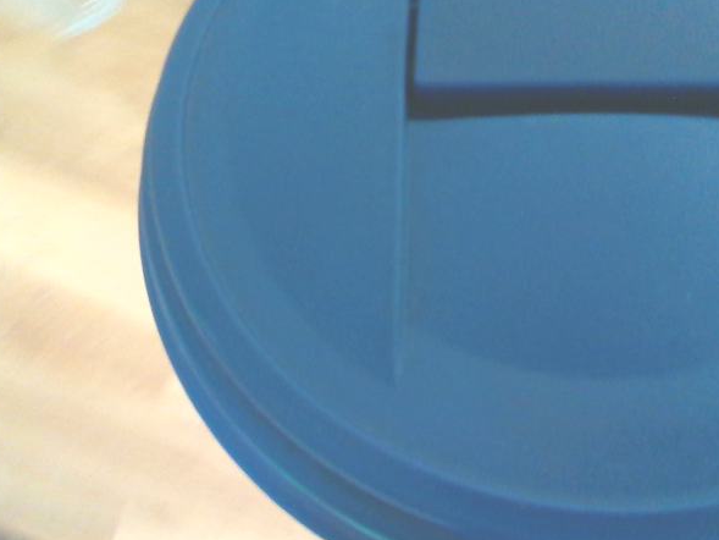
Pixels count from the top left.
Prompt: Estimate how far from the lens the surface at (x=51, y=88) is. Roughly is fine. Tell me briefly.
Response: Estimated at 43cm.

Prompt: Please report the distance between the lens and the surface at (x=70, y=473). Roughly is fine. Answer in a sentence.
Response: The depth is 44cm.

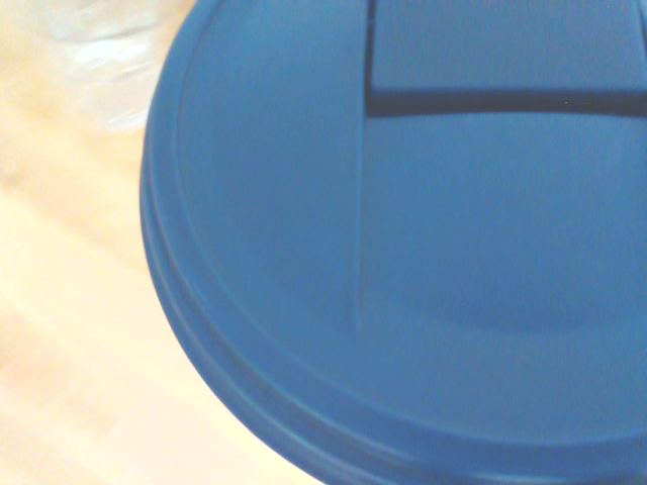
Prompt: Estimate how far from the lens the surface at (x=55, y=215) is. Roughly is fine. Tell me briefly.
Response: Estimated at 41cm.

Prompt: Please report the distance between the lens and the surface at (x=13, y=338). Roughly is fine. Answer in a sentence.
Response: The depth is 39cm.

